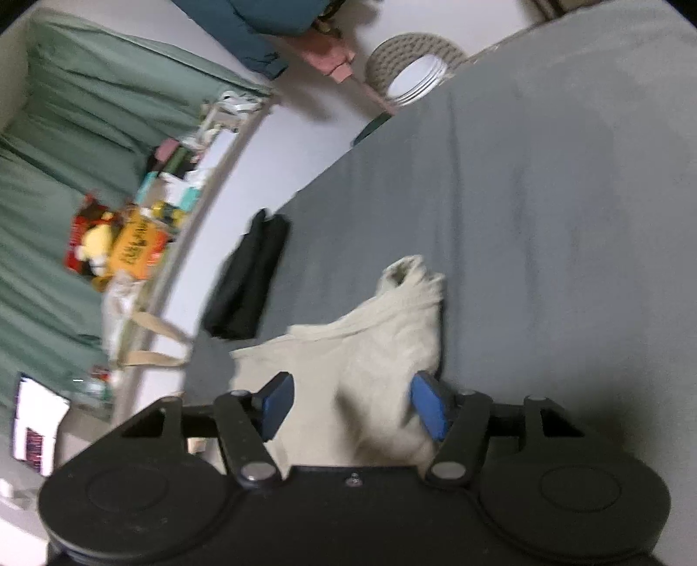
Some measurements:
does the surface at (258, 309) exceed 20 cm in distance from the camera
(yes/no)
Yes
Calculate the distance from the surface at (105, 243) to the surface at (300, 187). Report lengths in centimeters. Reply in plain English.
Measured in 3D, the distance from the surface at (105, 243) to the surface at (300, 187) is 78 cm.
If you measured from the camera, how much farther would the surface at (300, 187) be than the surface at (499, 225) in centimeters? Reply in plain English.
Depth-wise, the surface at (300, 187) exceeds the surface at (499, 225) by 95 cm.
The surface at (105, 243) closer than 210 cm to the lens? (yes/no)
Yes
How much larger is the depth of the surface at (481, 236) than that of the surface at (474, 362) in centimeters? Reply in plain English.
Depth-wise, the surface at (481, 236) exceeds the surface at (474, 362) by 3 cm.
